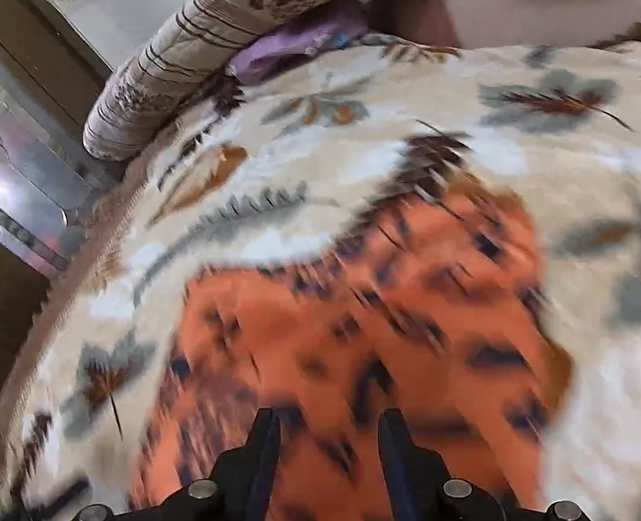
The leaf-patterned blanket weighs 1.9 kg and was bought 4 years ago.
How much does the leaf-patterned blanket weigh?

The leaf-patterned blanket weighs 1.9 kg.

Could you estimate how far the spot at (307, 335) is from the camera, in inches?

8.1 inches

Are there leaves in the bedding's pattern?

Yes, the bedding has a leaf pattern.

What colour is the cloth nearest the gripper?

Orange with dark markings

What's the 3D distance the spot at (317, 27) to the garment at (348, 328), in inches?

17.5 inches

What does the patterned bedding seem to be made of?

It seems to be made of soft fabric.

